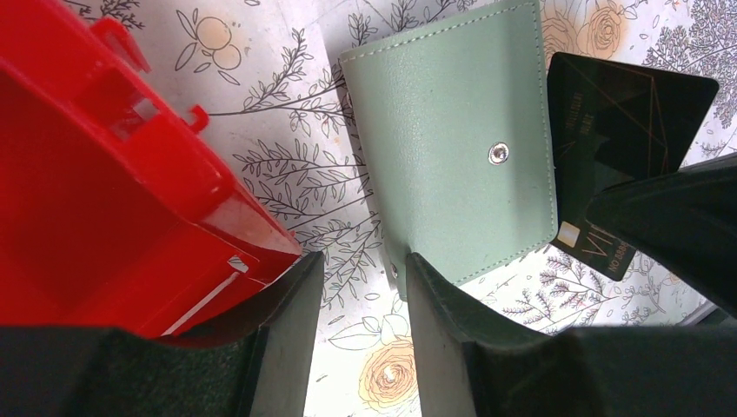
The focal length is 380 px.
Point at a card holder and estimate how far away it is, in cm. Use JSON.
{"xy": [446, 82], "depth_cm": 12.9}
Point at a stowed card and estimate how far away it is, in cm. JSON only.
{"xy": [627, 109], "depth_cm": 12.9}
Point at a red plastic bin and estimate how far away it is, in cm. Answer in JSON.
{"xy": [131, 215], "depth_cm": 11.7}
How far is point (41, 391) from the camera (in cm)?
3.0
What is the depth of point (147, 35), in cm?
11.0
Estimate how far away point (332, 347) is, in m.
0.165
